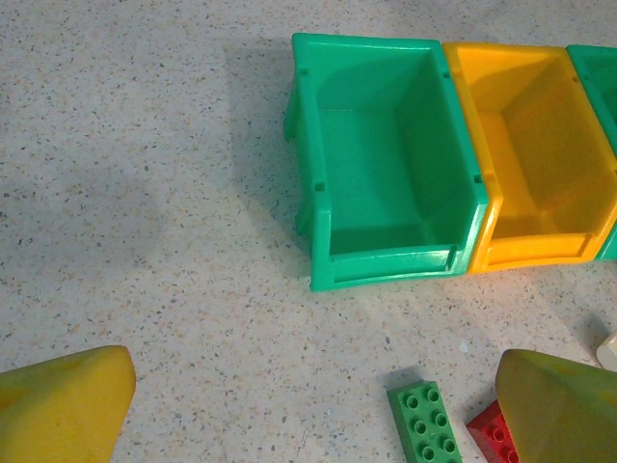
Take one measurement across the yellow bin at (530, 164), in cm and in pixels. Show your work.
Physical size: about 18.2 cm
Edges: (523, 46), (548, 264)
Size in the image = sqrt((548 - 523)^2 + (264 - 46)^2) = 219 px
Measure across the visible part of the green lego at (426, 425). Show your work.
Physical size: about 3.5 cm
Edges: (399, 434), (448, 419)
Size in the image = sqrt((448 - 399)^2 + (434 - 419)^2) = 51 px
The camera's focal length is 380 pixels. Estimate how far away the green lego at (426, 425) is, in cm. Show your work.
Depth = focal length * physical size / size in the image = 380 * 3.5 / 51 = 26.1 cm
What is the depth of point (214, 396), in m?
0.25
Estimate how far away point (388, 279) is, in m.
0.28
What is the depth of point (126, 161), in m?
0.30
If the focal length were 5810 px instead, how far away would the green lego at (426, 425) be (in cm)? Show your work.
Depth = focal length * physical size / size in the image = 5810 * 3.5 / 51 = 398.7 cm
